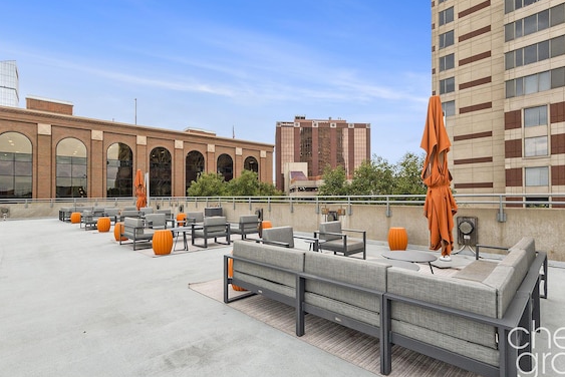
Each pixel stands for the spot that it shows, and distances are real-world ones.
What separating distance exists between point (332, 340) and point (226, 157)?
5221cm

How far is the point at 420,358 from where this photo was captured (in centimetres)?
309

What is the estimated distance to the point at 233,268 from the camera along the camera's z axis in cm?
494

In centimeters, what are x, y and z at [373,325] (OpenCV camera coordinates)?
(93, 138, 297)

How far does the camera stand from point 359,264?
3108 millimetres

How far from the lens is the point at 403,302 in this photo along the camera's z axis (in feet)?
8.73

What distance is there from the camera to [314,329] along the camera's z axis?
3832 mm

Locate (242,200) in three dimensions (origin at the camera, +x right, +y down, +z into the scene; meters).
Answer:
(-2.37, 0.69, 17.95)

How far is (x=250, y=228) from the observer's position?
11918 mm

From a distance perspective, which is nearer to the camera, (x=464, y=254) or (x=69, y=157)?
(x=464, y=254)

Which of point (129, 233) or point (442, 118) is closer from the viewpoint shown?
point (442, 118)

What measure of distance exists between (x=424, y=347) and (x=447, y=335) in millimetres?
245

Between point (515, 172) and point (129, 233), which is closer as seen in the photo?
point (129, 233)

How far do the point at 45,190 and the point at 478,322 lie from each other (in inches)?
1758

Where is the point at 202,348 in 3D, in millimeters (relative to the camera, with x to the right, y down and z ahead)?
(-898, 1806, 3428)

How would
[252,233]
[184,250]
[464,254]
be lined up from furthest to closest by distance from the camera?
1. [252,233]
2. [184,250]
3. [464,254]

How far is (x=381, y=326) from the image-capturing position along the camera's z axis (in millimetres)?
2812

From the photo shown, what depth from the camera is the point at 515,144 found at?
26.0 metres

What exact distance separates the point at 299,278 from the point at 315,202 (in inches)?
358

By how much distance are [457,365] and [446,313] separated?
443 mm

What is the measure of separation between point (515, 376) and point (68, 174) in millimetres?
45300

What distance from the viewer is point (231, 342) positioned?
11.7ft

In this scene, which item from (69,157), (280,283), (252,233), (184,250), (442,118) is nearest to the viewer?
(280,283)
